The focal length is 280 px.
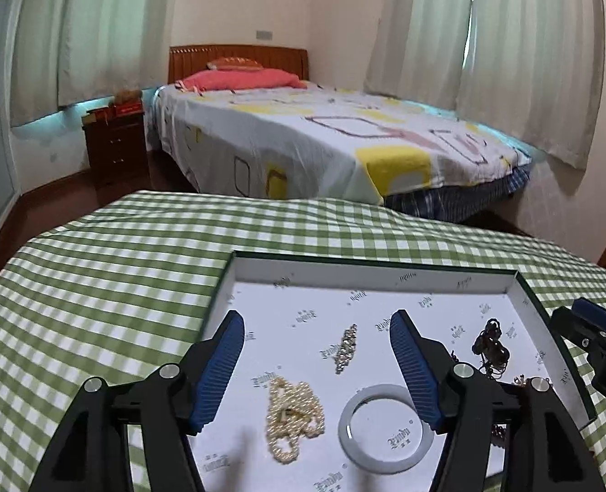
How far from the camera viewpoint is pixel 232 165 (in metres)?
0.80

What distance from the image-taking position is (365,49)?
183.4 centimetres

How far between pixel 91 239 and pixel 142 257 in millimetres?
116

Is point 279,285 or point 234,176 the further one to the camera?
point 234,176

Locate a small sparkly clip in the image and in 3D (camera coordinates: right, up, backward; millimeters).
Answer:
(346, 349), at (35, -86, -219)

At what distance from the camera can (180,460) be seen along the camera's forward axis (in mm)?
43

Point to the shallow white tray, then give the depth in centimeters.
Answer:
(245, 271), 27.4 centimeters

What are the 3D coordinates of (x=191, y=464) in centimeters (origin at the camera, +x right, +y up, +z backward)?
(-2.6, -4.9, -4.5)

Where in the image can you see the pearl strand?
[293,418]

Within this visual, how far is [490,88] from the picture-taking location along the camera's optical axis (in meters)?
1.16

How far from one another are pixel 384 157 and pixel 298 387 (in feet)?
1.40

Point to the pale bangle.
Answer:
(386,430)

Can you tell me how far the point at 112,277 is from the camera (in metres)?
0.27

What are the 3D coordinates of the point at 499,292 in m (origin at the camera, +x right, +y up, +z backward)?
(0.239, -0.058, -0.279)

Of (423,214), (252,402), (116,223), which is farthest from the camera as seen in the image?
(423,214)

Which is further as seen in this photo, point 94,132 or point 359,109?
point 94,132

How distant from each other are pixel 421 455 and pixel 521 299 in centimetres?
22.2

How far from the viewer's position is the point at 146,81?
1604mm

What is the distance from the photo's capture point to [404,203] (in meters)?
0.56

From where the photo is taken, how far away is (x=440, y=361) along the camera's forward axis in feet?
0.25

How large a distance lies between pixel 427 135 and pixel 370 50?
1.59m

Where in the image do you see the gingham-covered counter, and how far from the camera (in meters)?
[91,280], 0.256 meters
